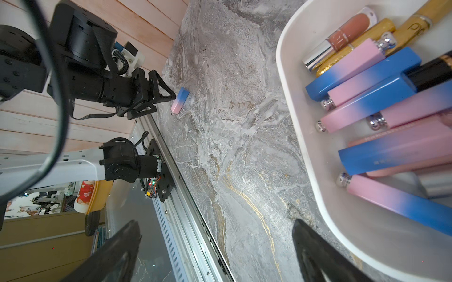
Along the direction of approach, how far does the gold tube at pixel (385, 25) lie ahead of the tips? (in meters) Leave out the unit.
0.131
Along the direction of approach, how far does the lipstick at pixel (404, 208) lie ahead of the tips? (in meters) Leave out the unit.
0.037
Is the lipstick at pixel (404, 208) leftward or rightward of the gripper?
right
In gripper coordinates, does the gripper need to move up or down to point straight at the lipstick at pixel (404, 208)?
down
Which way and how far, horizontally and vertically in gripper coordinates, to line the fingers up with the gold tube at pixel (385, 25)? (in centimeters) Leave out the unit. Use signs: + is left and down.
[-16.8, -11.2]
